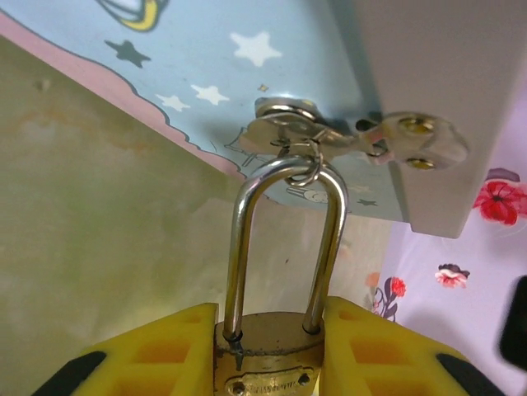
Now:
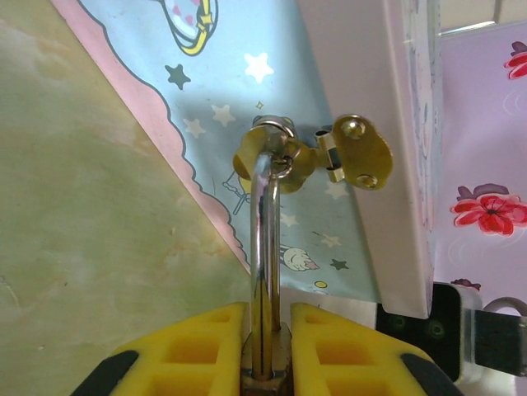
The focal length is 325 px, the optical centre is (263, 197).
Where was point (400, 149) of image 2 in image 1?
moved
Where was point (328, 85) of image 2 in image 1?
moved
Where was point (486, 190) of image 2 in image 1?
[496, 174]
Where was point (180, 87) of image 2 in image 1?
moved
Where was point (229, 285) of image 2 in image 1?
[151, 200]
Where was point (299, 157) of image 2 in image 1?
moved
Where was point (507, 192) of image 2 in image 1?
[518, 180]
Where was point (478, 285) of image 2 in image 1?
[467, 273]
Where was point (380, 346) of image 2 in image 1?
on the gripper
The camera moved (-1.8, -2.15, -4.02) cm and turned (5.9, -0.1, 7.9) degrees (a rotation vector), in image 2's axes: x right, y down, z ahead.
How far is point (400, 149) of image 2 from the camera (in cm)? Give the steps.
Match in image 1: it moved, so can't triangulate
Depth ≈ 6.7 cm
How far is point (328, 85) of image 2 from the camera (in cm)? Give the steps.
Match in image 1: it moved, so can't triangulate
Depth ≈ 6.2 cm
